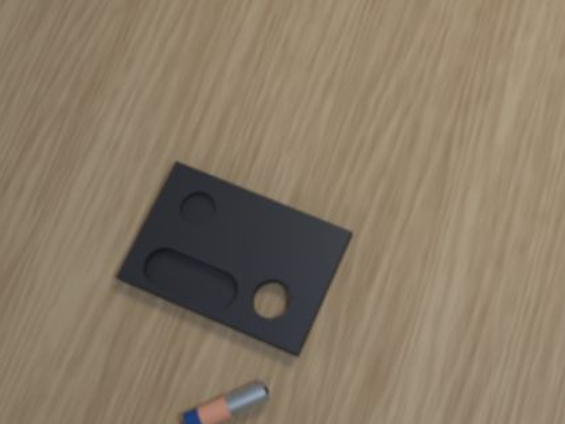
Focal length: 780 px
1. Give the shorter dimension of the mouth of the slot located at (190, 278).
Roughly 2.5 cm.
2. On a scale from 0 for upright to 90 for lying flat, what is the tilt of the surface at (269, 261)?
Roughly 90°.
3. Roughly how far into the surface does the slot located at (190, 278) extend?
Roughly 0.7 cm.
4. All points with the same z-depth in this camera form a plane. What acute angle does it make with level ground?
Roughly 19°.
